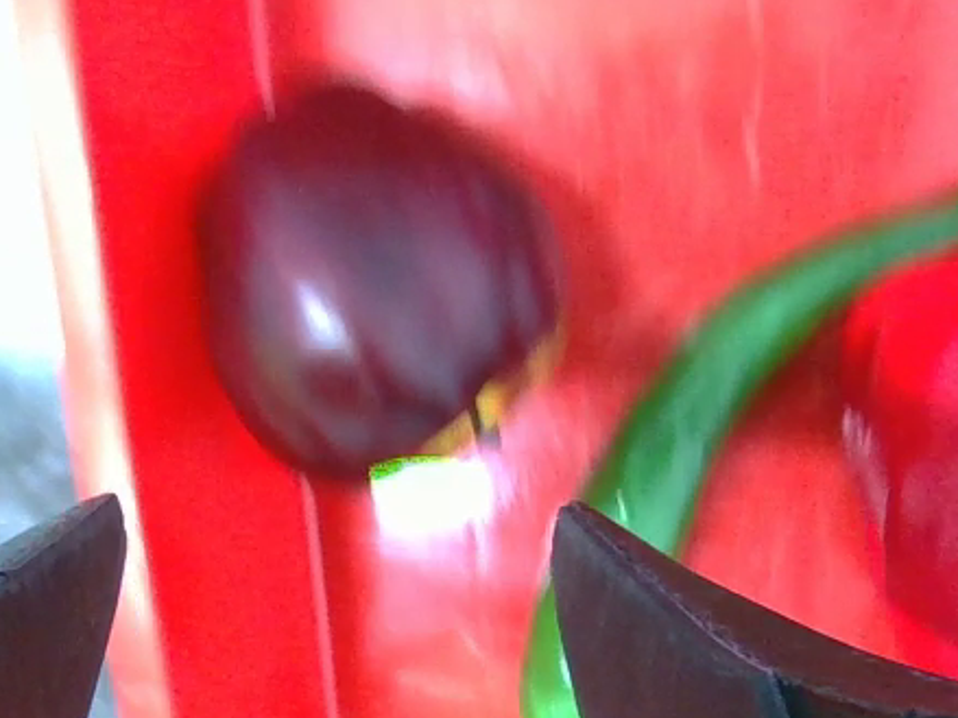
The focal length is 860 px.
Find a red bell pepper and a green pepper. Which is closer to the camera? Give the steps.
Red bell pepper: pixel (943, 341), depth ≈ 14.3 cm
Green pepper: pixel (647, 479), depth ≈ 19.0 cm
Depths: 14.3 < 19.0
Closer to the camera: red bell pepper
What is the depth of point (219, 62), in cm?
19.6
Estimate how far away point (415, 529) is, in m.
0.238
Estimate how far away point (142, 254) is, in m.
0.171
